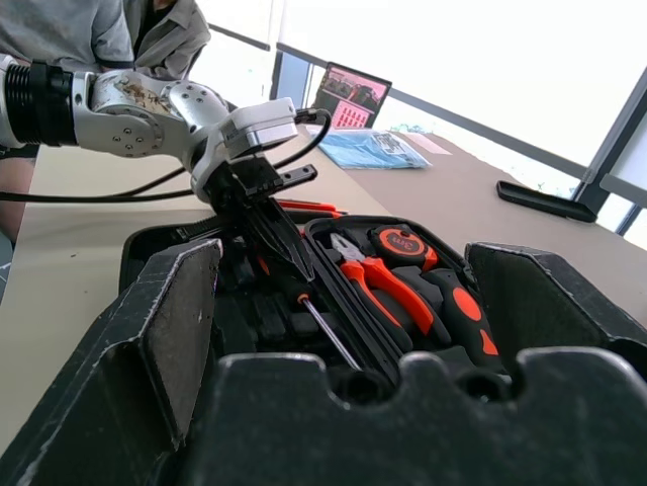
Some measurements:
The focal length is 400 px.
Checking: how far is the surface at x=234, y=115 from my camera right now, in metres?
0.259 metres
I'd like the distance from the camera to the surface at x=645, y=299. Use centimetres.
47.4 centimetres
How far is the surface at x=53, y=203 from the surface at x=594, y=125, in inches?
37.7 inches
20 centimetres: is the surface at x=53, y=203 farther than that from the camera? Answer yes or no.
yes
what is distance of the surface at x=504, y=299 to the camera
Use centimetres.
8.6 centimetres
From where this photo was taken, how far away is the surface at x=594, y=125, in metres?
0.820 metres
